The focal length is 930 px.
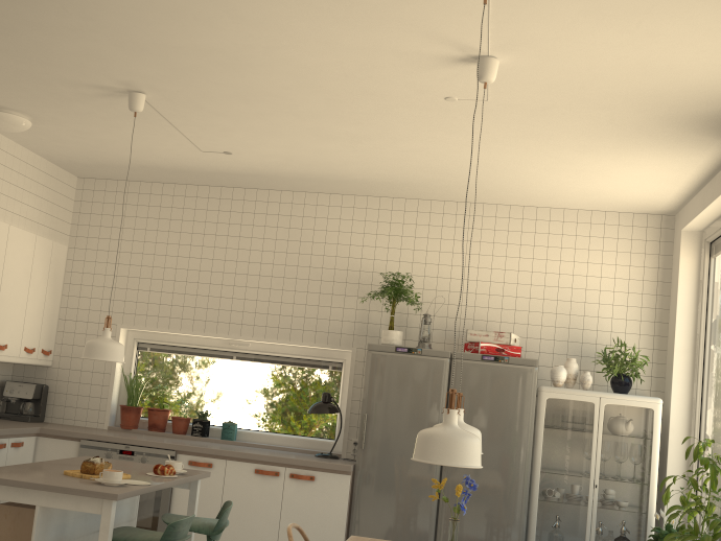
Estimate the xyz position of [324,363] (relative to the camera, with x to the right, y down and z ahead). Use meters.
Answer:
(-0.28, 0.72, 7.08)

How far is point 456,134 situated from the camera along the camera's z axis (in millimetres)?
5211

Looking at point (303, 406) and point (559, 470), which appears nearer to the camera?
point (559, 470)

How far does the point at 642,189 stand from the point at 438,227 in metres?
1.51

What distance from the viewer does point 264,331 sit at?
22.9ft

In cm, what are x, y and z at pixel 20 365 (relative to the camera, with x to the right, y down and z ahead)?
(-270, 75, 721)

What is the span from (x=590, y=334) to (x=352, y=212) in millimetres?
1949

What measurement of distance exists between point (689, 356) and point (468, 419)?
1.55 m

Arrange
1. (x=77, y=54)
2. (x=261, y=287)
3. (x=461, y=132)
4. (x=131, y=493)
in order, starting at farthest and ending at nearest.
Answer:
(x=261, y=287)
(x=461, y=132)
(x=77, y=54)
(x=131, y=493)

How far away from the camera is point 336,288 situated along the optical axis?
6.97m

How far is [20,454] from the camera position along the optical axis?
20.7 feet

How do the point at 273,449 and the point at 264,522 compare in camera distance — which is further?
the point at 273,449

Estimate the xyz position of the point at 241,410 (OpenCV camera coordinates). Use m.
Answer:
(-0.92, 1.09, 7.11)

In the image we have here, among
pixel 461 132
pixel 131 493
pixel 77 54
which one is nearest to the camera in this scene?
pixel 131 493

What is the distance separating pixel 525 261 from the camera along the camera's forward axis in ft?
22.4

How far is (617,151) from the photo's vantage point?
5274 mm

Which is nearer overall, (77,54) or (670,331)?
(77,54)

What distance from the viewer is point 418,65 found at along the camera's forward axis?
419cm

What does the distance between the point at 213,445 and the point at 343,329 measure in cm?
128

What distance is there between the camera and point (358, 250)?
699 cm

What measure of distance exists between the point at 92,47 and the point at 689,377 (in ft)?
14.3

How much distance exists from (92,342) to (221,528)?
3.88ft

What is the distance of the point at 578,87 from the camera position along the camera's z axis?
4.29 m
